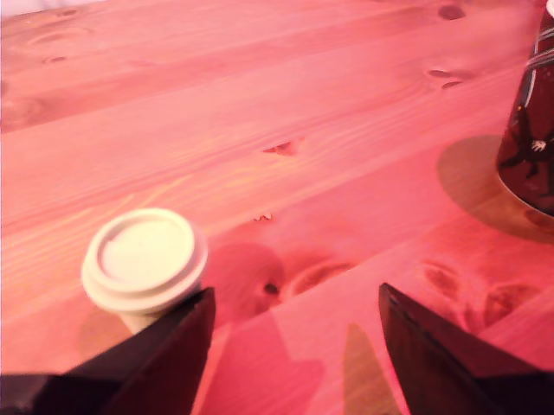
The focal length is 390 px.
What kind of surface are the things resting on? They are on a wooden surface with visible knots and grain, lit in a reddish pink.
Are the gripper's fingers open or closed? The gripper is open, with a clear gap between its two dark fingers.
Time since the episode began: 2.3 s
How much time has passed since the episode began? 2.3 seconds have passed since the episode began.
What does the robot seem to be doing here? It seems to be reaching towards a small pale object with a round top, perhaps to pick it up.
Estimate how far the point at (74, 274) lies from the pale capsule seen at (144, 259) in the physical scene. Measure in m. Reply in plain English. Measured in 3D, the distance from the pale capsule seen at (144, 259) to the point at (74, 274) is 0.065 meters.
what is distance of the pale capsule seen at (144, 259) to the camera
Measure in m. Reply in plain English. From the lens, the pale capsule seen at (144, 259) is about 0.114 meters away.
